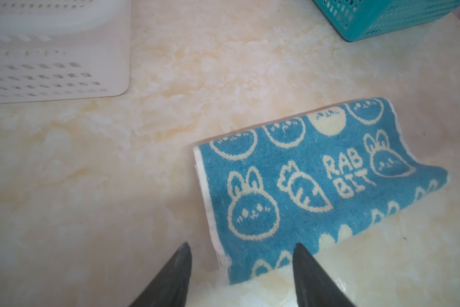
Rotate the picture 90 degrees anticlockwise: which edge, bottom or top, is the white basket @ (90, 69) now closer to?

Bottom.

Trimming one side off the image so that the teal basket @ (361, 19) stays in, which side goes, the right or left?

Left.

